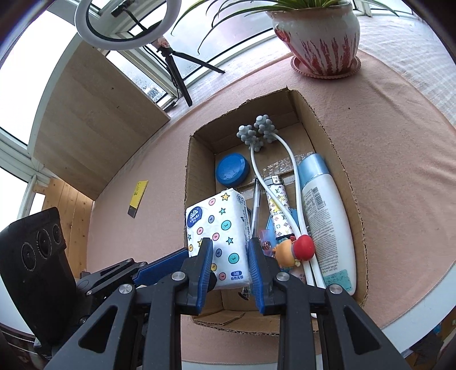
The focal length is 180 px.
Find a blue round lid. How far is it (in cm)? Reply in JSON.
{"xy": [232, 169], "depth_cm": 24.0}
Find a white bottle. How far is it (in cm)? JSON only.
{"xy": [325, 216], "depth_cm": 13.8}
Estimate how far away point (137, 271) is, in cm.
13.1
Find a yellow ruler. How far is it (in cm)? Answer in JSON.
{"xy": [136, 199], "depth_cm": 40.3}
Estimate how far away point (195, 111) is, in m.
0.40
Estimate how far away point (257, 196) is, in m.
0.21
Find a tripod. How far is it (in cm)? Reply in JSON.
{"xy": [177, 71], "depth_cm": 36.1}
